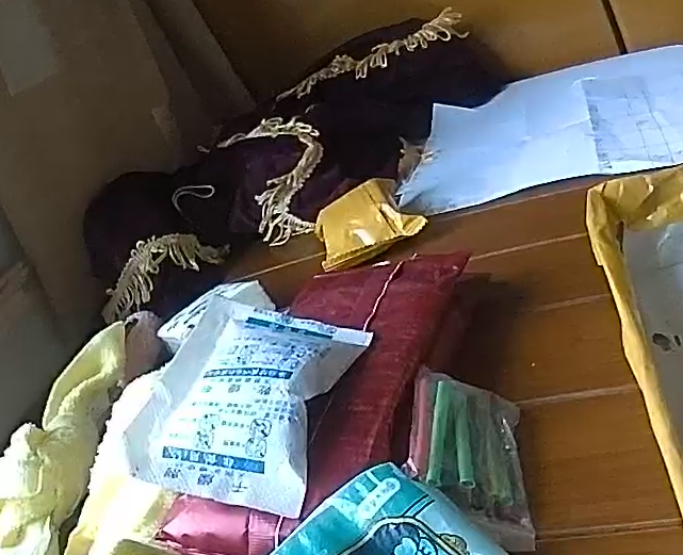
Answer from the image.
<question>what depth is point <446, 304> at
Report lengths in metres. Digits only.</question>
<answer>0.271</answer>
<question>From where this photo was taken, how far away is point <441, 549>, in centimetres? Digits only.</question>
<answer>15.7</answer>
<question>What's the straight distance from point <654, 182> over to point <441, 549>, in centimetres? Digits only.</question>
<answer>17.8</answer>
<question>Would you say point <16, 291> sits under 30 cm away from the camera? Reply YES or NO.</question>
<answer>NO</answer>
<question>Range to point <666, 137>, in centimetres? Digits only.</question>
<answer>40.0</answer>
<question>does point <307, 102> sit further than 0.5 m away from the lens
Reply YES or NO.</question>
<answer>YES</answer>
